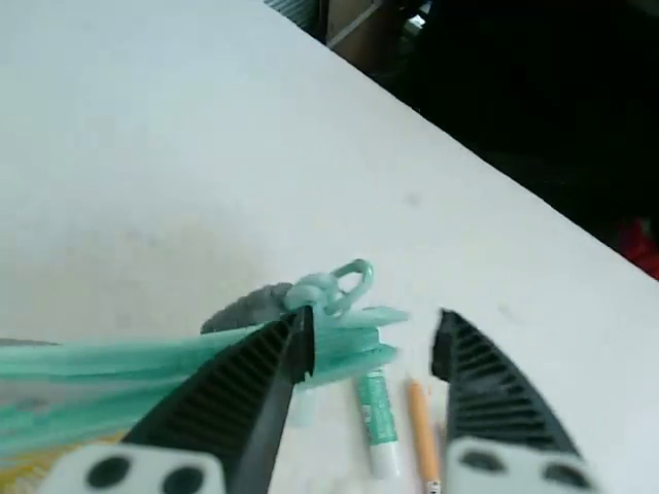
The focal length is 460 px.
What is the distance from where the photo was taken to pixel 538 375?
362 mm

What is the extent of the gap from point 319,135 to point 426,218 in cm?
11.8

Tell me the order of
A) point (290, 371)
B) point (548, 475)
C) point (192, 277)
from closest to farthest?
point (548, 475), point (290, 371), point (192, 277)

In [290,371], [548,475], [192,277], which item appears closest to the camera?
[548,475]

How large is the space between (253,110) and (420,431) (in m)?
0.290

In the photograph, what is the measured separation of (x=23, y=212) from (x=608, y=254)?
1.579ft

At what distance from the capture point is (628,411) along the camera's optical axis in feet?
1.207

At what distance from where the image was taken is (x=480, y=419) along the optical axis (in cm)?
8.9

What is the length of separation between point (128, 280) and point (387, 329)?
0.188 metres

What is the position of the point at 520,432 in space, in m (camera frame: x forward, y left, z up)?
(0.085, -0.033, -0.034)

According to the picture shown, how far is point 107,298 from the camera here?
12.22 inches

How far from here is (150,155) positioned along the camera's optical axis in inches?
14.31

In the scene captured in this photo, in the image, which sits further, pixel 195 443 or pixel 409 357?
pixel 409 357

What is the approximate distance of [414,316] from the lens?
35.8 cm

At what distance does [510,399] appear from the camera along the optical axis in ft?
0.308

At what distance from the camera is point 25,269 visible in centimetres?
30.6

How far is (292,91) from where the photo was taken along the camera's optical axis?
1.386ft

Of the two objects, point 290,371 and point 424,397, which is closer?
point 290,371

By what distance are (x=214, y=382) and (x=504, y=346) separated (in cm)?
31.3

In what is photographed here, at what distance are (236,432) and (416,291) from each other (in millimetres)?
293

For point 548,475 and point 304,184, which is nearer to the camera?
point 548,475

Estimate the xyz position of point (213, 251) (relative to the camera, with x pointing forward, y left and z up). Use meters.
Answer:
(0.339, 0.091, -0.003)

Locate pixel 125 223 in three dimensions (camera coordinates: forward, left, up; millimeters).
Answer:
(334, 153, 17)
